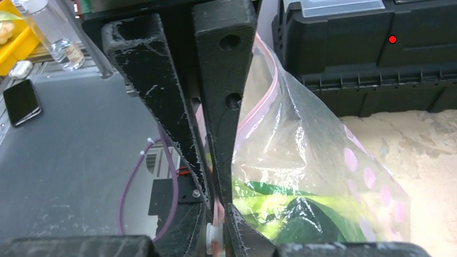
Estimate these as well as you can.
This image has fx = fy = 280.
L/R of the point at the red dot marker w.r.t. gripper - Right.
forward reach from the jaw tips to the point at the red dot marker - 27.9 centimetres.
